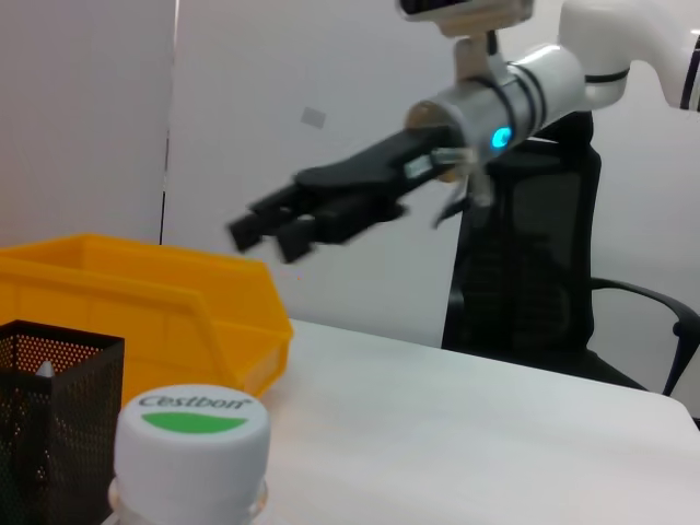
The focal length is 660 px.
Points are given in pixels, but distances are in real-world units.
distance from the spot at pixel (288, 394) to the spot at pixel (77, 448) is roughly 278 mm
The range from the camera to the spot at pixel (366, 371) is 698 mm.
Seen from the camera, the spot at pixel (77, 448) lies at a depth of 351 mm.
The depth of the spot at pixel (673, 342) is 2363 mm.
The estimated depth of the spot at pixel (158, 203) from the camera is 877 mm.
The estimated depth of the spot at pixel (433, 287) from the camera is 841 mm.
